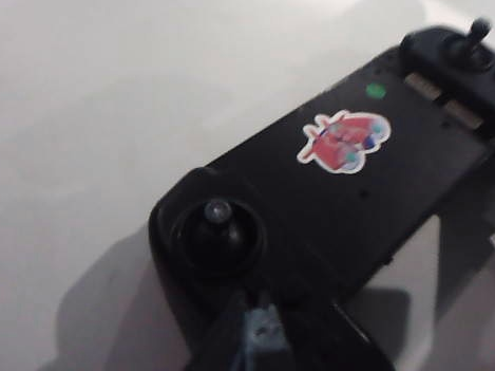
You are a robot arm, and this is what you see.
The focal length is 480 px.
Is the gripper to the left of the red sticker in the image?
yep
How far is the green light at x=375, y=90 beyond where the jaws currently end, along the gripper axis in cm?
16.5 cm
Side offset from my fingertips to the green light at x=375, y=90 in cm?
right: 5.0 cm
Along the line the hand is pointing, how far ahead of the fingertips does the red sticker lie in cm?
13.2 cm
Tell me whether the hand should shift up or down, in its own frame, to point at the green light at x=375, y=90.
down
